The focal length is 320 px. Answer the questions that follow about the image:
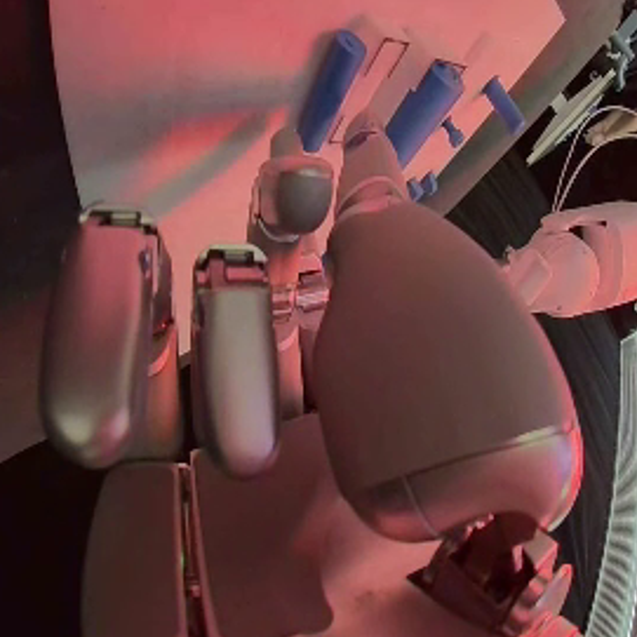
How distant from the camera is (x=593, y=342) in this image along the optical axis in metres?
1.923

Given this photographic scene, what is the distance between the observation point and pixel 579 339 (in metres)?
1.779

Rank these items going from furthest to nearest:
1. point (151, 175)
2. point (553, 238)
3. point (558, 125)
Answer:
point (558, 125)
point (553, 238)
point (151, 175)

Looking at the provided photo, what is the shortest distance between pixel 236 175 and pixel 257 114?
0.033m

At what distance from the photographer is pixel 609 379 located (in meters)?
1.975

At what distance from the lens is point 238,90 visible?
0.104 meters

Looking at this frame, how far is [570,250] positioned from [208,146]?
15.54 inches

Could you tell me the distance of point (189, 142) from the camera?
11.2cm

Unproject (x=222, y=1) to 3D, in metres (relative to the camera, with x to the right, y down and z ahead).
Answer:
(-0.031, -0.073, 0.071)

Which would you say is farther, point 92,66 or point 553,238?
point 553,238

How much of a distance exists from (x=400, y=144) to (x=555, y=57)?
35.9 centimetres

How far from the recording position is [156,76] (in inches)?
3.15

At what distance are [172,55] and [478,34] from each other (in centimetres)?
19.1

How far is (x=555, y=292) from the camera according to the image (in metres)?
0.314

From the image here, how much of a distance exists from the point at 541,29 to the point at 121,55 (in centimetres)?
33.8

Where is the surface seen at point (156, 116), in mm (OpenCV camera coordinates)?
(-58, -53, 92)

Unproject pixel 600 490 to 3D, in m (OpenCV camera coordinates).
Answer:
(1.807, 1.060, 1.535)

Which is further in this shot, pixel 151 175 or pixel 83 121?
pixel 151 175

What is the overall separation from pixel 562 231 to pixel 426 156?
8.45 inches

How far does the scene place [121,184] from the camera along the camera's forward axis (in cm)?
10.6

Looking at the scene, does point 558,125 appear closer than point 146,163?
No

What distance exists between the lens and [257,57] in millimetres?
96

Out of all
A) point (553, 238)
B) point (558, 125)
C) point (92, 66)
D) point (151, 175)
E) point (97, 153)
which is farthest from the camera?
point (558, 125)
